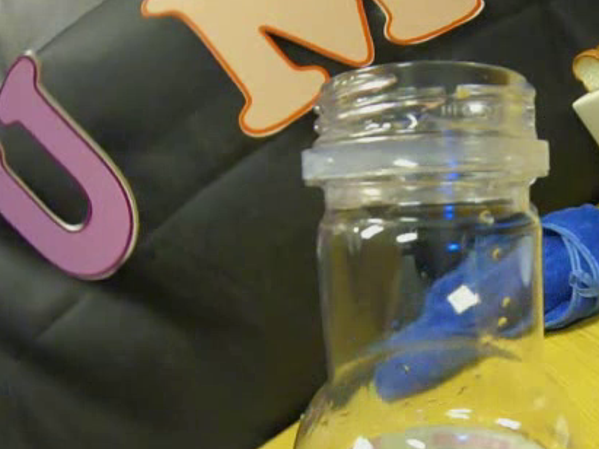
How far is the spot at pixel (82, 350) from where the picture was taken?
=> Around 576 millimetres
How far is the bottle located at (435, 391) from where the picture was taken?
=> Around 71 millimetres
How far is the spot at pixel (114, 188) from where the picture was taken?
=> Around 548 millimetres
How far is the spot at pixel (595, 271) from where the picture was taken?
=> Around 277 millimetres
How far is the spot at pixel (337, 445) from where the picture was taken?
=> Around 76 millimetres
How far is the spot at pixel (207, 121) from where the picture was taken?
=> Around 551 millimetres
